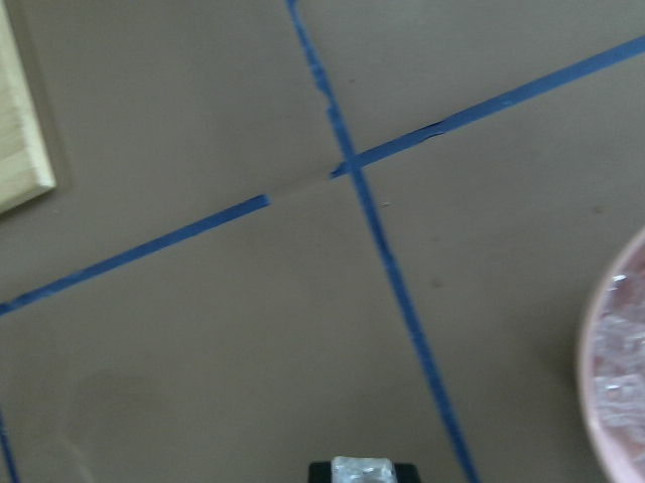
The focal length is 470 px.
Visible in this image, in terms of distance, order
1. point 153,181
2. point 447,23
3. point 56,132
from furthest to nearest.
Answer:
1. point 56,132
2. point 153,181
3. point 447,23

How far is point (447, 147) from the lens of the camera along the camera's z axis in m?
0.33

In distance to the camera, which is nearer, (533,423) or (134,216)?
(533,423)

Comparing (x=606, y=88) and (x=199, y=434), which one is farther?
(x=199, y=434)

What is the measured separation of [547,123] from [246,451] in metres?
0.33

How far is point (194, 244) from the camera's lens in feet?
1.24

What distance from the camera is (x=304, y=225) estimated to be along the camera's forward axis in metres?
0.35

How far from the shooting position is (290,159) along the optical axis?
35.7 cm

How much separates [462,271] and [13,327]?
401 millimetres

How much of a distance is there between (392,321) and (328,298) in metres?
0.05

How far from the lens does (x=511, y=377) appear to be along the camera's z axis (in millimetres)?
314

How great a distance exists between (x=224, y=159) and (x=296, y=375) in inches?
7.04

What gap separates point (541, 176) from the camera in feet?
1.02

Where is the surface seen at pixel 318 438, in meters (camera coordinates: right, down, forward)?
(-0.004, 0.149, 0.351)

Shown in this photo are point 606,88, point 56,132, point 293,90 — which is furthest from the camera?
point 56,132

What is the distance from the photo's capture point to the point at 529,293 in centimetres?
31.2

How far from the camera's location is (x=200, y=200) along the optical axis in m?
0.38

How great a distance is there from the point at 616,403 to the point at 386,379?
142 millimetres

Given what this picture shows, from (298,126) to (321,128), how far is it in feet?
0.06

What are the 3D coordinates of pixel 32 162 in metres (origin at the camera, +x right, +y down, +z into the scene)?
(-0.252, -0.067, 0.402)

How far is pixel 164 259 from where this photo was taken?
0.39 meters

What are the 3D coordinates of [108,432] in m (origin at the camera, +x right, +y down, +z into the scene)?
(-0.185, 0.166, 0.400)

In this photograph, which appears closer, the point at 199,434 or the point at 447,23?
the point at 447,23
